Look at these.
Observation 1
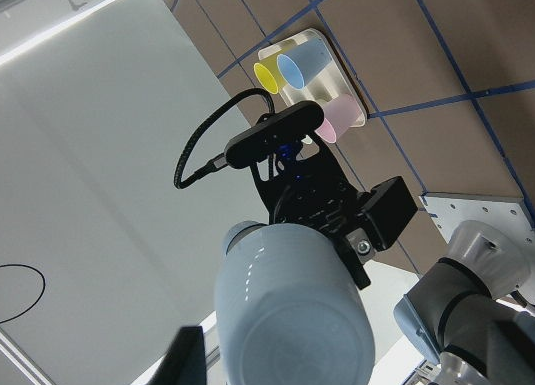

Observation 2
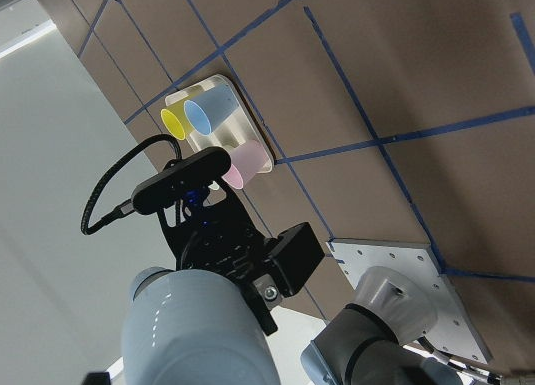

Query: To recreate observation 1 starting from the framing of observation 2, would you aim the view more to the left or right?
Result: left
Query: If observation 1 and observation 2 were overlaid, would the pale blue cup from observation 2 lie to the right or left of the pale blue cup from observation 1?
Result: left
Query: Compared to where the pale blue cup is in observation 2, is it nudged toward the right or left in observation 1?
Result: right
